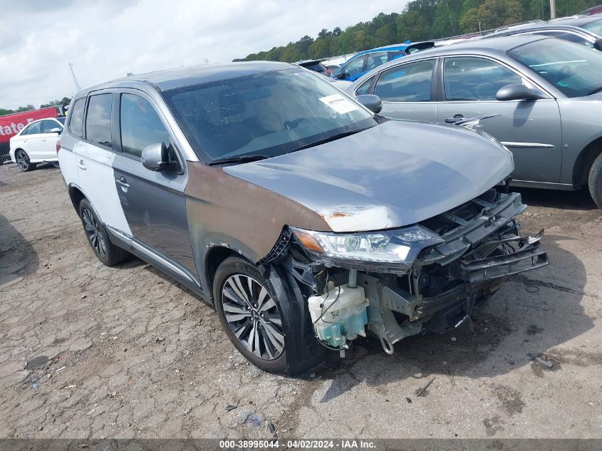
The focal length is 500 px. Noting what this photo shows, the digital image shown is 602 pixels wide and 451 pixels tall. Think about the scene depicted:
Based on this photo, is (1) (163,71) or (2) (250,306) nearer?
(2) (250,306)

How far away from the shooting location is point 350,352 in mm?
3311

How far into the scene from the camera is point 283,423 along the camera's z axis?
281cm

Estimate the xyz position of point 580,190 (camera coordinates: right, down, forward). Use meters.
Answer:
(3.02, -0.38, 5.40)

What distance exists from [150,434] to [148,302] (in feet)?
6.09

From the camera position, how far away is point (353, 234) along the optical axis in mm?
2531

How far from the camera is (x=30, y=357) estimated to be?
405 cm

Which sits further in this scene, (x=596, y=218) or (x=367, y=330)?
(x=596, y=218)

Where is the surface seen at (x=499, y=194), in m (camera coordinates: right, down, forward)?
(1.26, -0.20, 3.19)

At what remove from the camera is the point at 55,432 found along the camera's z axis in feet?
10.2

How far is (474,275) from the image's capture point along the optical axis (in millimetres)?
2738

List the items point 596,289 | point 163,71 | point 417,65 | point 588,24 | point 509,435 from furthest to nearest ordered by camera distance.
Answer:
point 588,24 → point 417,65 → point 163,71 → point 596,289 → point 509,435

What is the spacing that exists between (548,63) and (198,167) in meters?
3.97

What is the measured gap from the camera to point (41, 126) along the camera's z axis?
1483cm

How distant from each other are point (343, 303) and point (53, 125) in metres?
14.3

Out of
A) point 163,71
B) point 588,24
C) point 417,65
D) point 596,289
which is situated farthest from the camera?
point 588,24

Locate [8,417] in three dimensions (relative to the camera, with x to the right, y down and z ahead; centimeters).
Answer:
(-195, 128, 333)

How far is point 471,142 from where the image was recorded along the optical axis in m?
3.29

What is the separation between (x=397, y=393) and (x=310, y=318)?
676 millimetres

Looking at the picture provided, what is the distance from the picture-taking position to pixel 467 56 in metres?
5.38

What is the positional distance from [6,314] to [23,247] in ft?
7.76

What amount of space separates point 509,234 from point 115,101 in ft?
10.9

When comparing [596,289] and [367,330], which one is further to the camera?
[596,289]
